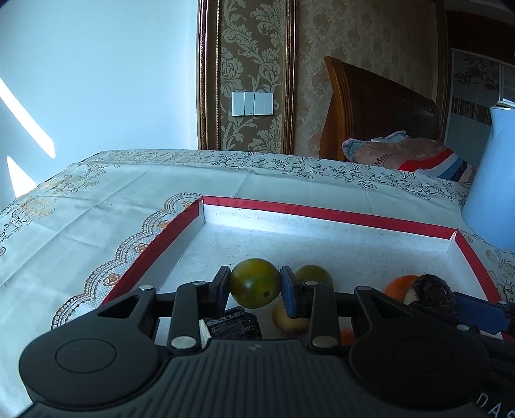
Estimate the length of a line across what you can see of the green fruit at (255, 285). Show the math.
Real size ≈ 3.1 cm
Edge pixels: (255, 258), (255, 308)
Size in the image = 308 − 258 = 50 px
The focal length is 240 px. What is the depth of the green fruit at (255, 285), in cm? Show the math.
Depth = focal length × real size ÷ size in the image = 240 × 3.1 ÷ 50 = 14.9 cm
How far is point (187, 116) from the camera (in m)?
0.763
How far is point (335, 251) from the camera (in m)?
0.237
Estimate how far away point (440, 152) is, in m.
1.233
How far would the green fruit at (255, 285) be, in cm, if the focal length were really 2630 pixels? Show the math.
Depth = focal length × real size ÷ size in the image = 2630 × 3.1 ÷ 50 = 163.1 cm
